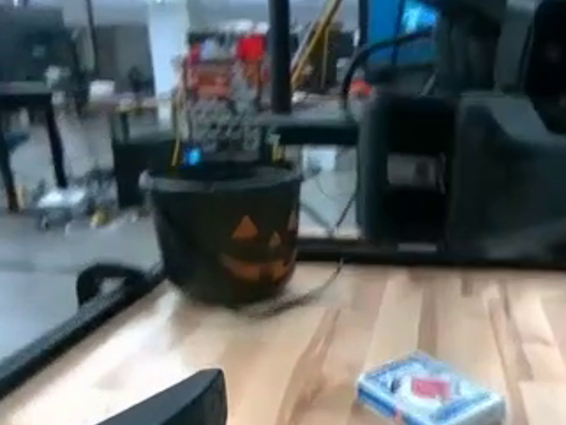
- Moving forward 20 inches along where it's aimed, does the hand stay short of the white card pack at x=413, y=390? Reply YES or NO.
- NO
